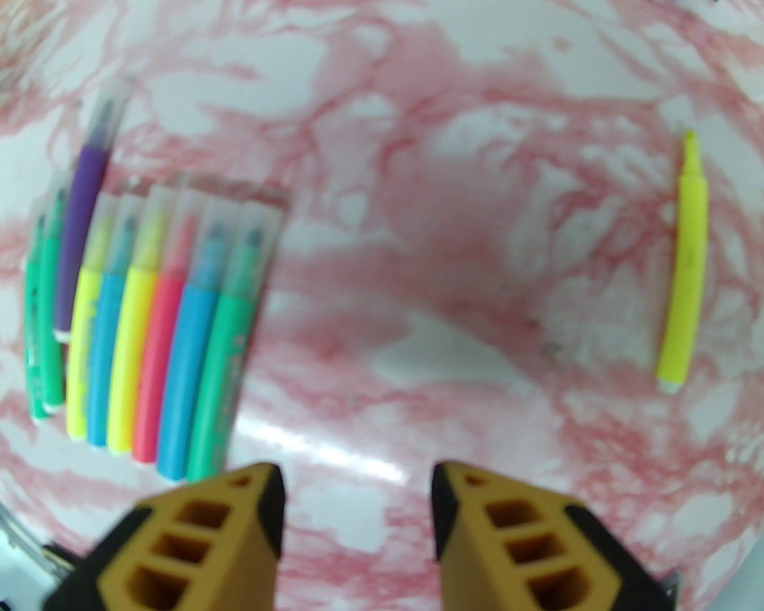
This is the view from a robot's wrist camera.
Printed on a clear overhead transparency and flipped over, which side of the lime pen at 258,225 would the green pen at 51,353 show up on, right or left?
right

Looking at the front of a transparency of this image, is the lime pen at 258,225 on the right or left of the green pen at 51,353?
right

